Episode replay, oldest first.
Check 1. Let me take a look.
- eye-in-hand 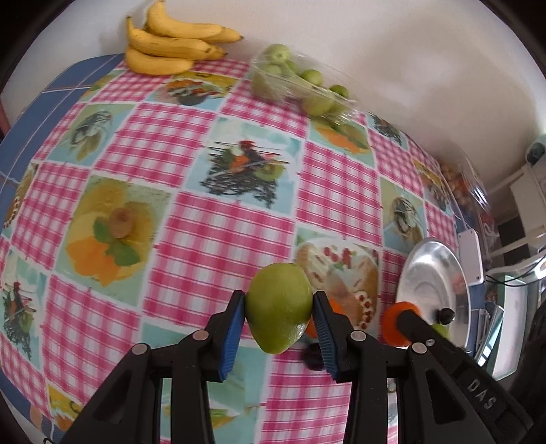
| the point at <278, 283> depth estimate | 102 mm |
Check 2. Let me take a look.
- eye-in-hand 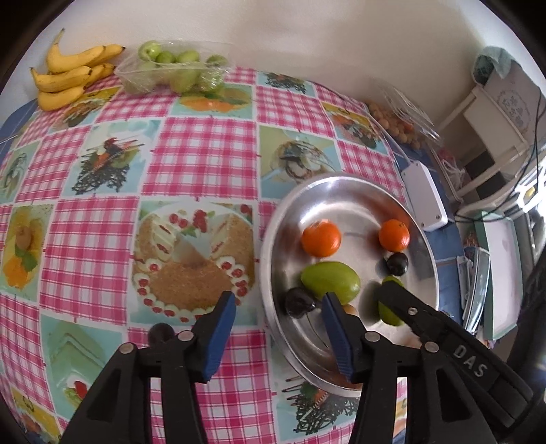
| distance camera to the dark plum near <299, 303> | 170 mm |
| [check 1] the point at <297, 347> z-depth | 174 mm |
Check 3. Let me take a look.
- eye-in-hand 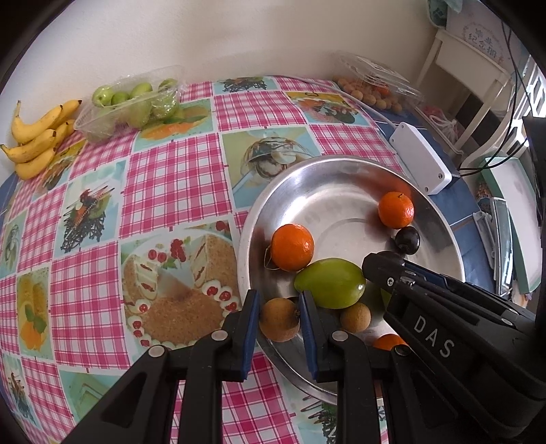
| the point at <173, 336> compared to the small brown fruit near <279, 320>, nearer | The small brown fruit near <279, 320> |
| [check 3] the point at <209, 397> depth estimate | 44 mm |
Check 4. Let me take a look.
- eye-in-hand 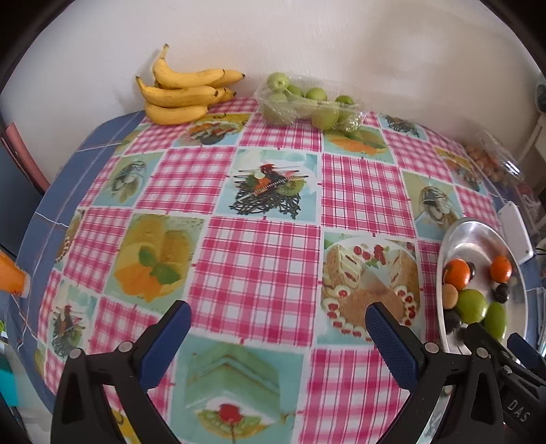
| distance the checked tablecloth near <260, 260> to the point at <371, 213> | 144 mm |
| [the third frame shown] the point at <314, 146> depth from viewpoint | 250 mm |
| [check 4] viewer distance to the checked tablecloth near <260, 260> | 210 mm |
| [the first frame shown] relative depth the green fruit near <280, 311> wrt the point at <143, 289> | -52 mm |
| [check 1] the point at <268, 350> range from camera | 106 mm |
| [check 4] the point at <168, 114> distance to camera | 328 mm |
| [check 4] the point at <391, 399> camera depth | 136 mm |
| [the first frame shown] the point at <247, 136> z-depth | 230 mm |
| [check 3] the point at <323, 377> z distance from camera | 60 mm |
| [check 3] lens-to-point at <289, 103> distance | 292 mm |
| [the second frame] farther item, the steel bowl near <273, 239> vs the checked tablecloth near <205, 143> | The checked tablecloth |
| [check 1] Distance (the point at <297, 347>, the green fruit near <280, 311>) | 101 mm |
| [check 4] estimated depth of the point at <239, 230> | 226 mm |
